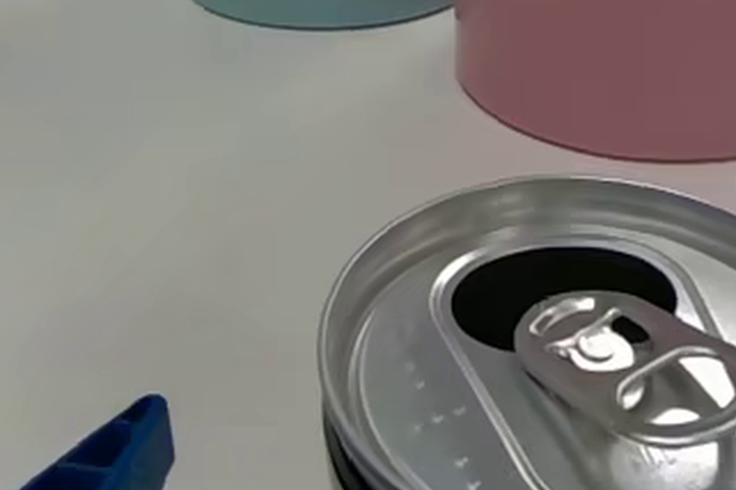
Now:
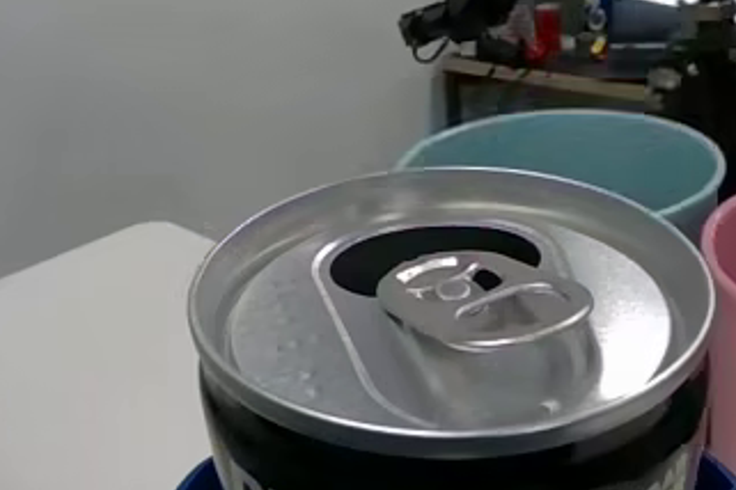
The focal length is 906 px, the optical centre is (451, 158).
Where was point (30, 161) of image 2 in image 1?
out of view
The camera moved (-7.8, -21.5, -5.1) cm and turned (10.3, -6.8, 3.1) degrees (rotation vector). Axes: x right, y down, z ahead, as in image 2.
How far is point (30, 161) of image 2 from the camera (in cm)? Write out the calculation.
Same point in image 1: out of view, so can't triangulate
Estimated depth ≈ 142.6 cm
